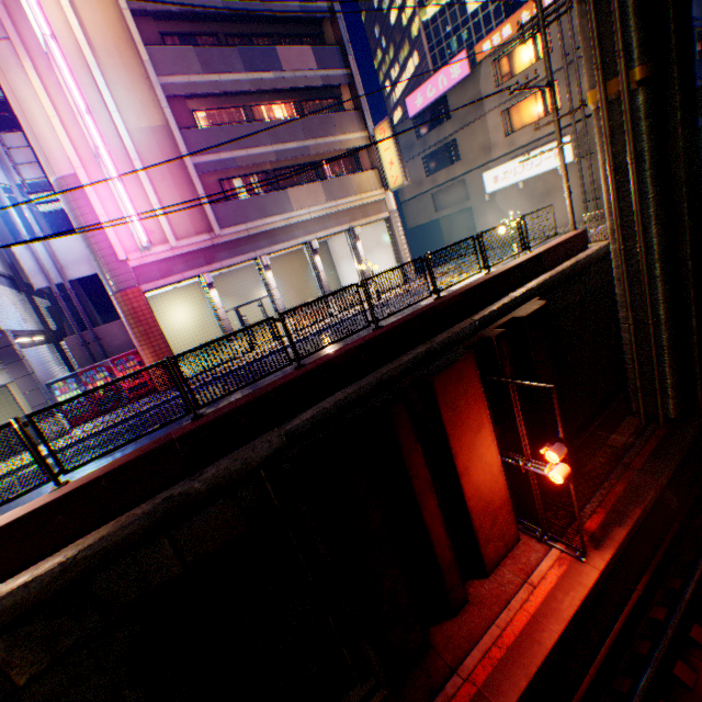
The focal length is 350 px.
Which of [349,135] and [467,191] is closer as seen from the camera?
[349,135]

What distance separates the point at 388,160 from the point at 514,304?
13112 millimetres

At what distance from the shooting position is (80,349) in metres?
17.7

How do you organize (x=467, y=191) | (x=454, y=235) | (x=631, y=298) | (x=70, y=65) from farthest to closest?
1. (x=454, y=235)
2. (x=467, y=191)
3. (x=70, y=65)
4. (x=631, y=298)

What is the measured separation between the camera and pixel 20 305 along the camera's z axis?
1658cm

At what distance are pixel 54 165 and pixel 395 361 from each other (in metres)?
14.9

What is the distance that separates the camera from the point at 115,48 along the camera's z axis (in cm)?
1380

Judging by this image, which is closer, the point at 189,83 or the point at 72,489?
the point at 72,489

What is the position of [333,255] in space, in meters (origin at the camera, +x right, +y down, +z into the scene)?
(-1.35, -7.60, 27.78)

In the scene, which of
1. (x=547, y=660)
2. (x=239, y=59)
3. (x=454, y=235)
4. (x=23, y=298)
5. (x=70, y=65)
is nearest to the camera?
(x=547, y=660)

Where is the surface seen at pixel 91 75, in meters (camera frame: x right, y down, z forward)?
(-9.94, -10.57, 13.45)

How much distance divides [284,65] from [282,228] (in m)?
7.82

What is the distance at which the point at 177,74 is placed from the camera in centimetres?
1480

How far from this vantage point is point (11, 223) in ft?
76.7

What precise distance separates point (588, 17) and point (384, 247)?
13.9 m

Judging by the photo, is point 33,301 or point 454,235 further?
point 454,235

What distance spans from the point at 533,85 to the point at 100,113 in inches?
916

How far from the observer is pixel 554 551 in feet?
30.9

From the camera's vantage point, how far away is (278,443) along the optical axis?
674cm

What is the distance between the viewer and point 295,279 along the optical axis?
2622 cm

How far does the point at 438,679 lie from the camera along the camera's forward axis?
763 cm

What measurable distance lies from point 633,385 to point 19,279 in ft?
90.6

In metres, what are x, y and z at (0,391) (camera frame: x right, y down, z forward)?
(-14.84, 1.70, 14.87)
